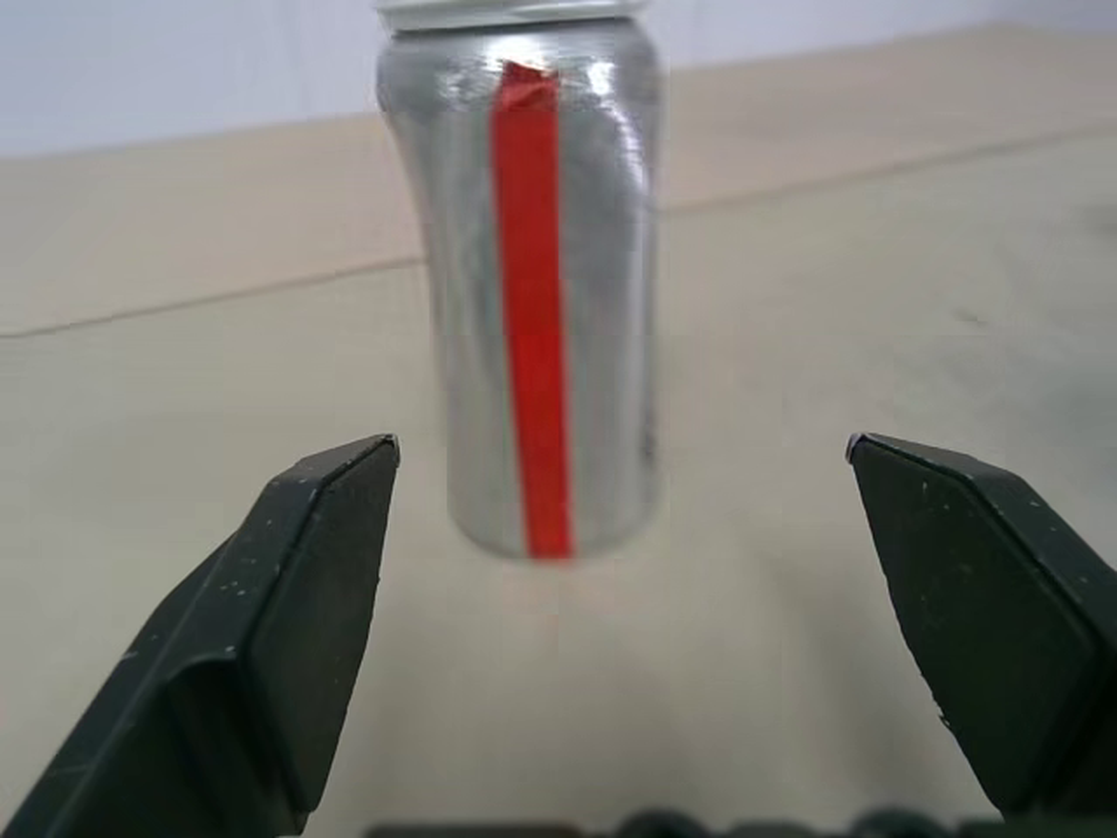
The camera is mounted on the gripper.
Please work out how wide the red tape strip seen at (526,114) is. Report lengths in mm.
11mm
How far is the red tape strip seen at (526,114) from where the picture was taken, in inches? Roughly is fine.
4in
